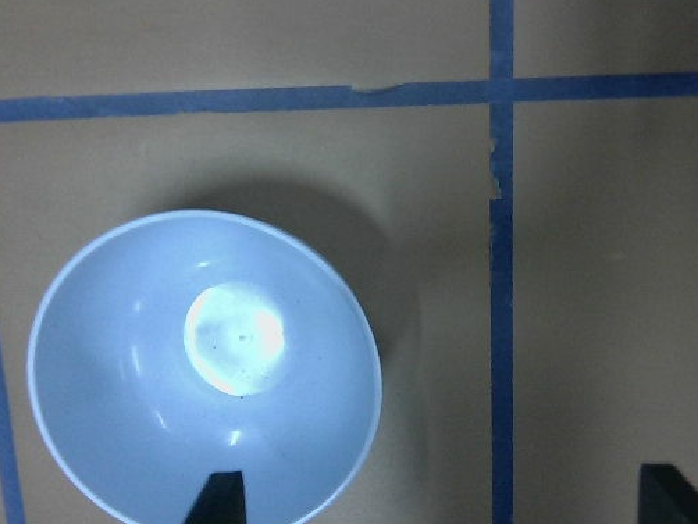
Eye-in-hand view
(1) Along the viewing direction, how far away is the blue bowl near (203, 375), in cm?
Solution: I'd say 29.6 centimetres.
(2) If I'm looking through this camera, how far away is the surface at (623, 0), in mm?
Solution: About 250 millimetres.
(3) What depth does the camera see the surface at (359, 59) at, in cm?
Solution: The camera is 26.6 centimetres from the surface at (359, 59).
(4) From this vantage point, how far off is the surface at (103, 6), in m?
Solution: It's 0.274 metres away.
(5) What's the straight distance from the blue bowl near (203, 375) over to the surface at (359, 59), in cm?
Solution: roughly 15.5 centimetres
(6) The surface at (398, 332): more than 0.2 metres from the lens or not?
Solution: Yes
